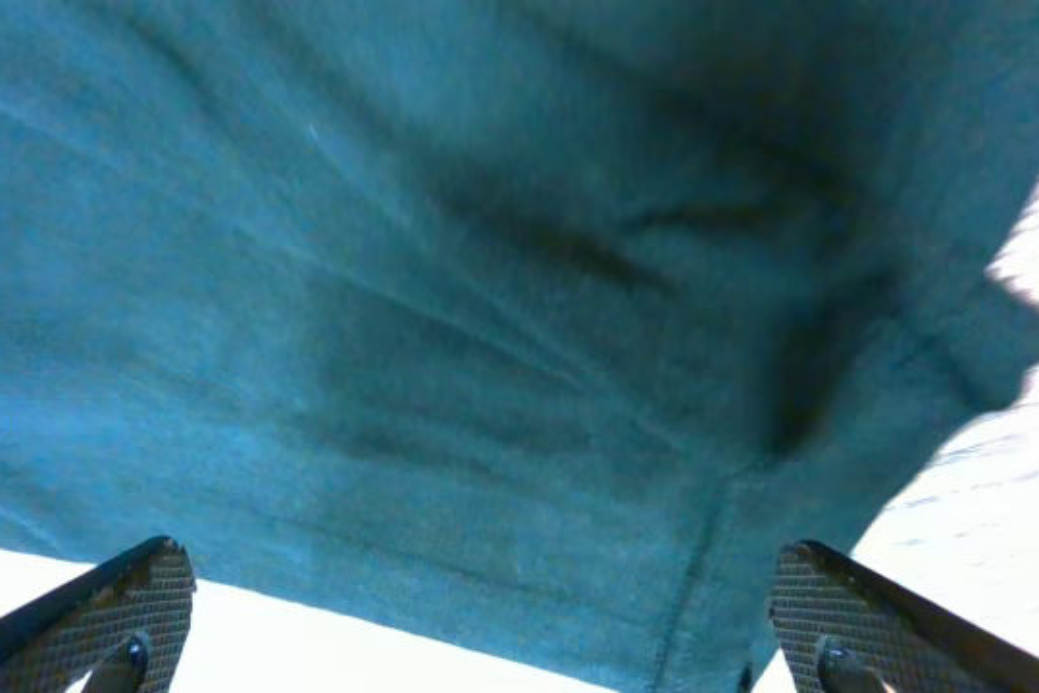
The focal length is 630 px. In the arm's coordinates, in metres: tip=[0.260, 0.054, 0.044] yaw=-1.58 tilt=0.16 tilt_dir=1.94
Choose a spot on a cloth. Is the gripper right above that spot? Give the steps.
Cloth: pixel (468, 305)
Spot straight below the gripper: (518, 386)
Offset right in the image ~ -0.011 m
Offset up in the image ~ 0.019 m
Image right, in the arm's axes = (cos(yaw), sin(yaw)) = (cos(-1.58), sin(-1.58)) = (-0.009, -1.000)
Image up, in the arm's axes = (-sin(yaw), cos(yaw)) = (1.000, -0.009)
Move = offset right * image right + offset up * image up = -0.011 * (-0.009, -1.000) + 0.019 * (1.000, -0.009) = (0.019, 0.011) m
Target = tip + move = (0.260, 0.054) + (0.019, 0.011) = (0.279, 0.065) m
Length of the move = sqrt(0.019**2 + 0.011**2) = 0.022 m
Lined up (within 0.02 m)? 0.022 >= 0.02, so no
